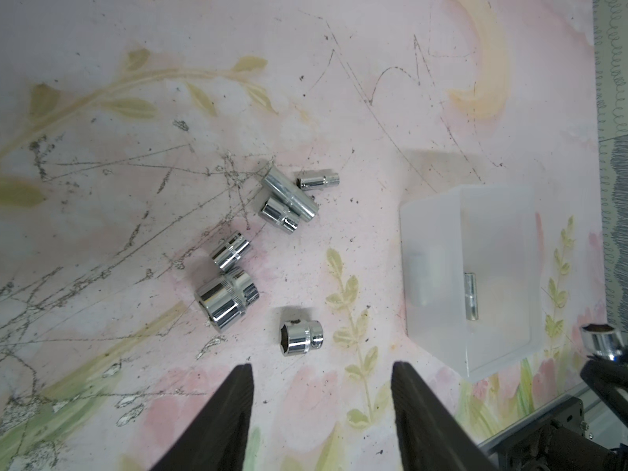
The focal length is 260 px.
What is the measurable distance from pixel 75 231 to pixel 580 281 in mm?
648

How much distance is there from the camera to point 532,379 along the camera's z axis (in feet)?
1.194

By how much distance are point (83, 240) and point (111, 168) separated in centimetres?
4.4

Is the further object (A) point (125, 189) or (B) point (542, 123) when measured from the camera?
(B) point (542, 123)

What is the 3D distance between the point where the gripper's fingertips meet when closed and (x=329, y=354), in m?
0.146

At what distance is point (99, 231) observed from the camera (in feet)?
0.549

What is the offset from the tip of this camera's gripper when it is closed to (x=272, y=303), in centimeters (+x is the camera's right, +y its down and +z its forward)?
(-3.6, 0.2, 11.6)

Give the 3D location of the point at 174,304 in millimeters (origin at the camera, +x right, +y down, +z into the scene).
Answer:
(-95, 44, 184)

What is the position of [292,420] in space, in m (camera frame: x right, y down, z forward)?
(-0.017, 0.141, 0.219)

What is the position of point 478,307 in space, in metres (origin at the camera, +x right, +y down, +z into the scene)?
(0.191, 0.078, 0.302)

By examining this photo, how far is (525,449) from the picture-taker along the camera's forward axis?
0.335m

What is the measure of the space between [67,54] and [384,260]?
10.61 inches

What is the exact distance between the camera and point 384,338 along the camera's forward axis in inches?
10.14

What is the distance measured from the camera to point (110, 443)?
6.69 inches

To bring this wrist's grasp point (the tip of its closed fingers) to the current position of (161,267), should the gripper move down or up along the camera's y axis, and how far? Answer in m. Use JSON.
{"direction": "up", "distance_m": 0.028}

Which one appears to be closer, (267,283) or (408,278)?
(267,283)

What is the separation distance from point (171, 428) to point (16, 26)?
0.246 meters

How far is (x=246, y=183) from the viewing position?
0.204 metres

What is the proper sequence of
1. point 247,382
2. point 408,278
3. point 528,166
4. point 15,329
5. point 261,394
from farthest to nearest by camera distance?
1. point 528,166
2. point 408,278
3. point 261,394
4. point 15,329
5. point 247,382

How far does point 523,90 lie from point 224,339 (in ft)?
1.580

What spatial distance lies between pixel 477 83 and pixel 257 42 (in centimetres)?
27.5

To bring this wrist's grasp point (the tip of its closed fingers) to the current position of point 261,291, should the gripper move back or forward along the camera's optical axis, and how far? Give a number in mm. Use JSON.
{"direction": "forward", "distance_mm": 113}

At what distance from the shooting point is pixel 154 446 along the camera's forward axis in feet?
0.588

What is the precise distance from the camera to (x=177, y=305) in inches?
7.30

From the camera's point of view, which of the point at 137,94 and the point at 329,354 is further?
the point at 329,354

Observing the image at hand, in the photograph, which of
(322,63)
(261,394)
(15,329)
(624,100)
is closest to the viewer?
(15,329)

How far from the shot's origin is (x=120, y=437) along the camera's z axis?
172 mm
